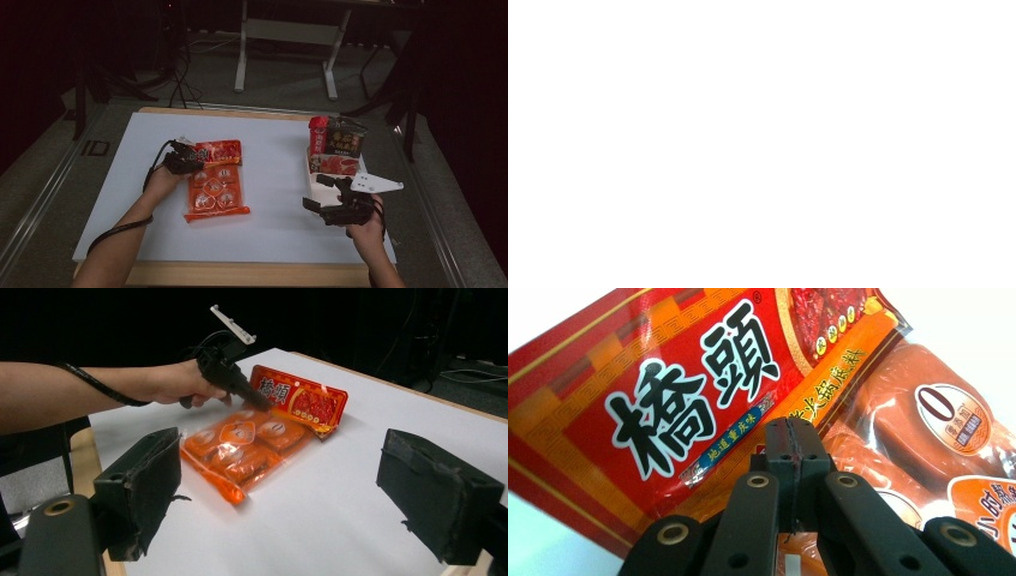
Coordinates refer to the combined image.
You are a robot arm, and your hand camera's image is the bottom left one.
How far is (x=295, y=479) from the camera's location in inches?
12.94

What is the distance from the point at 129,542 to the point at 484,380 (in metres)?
2.17

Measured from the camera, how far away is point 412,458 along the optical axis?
0.259ft

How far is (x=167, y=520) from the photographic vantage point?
0.30m

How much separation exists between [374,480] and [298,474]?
0.299ft

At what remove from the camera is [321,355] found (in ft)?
5.39

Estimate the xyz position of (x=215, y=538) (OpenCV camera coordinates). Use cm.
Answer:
(-4.1, 11.3, 27.7)

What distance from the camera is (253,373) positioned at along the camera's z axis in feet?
1.52

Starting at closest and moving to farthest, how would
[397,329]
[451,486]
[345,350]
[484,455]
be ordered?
[451,486] → [484,455] → [397,329] → [345,350]

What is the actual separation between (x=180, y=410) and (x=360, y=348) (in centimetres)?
130.1

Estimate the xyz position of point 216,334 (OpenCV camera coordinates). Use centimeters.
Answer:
(-5.9, -15.4, 41.1)

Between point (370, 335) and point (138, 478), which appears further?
point (370, 335)

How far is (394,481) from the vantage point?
0.292ft

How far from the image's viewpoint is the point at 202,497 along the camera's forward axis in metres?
0.33

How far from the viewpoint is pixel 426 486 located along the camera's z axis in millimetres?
74

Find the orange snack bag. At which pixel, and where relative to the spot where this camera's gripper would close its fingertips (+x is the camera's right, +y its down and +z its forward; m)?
(240, 446), offset (-0.027, 0.015, 0.252)

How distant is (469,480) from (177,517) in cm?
29.4

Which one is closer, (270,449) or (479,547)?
(479,547)
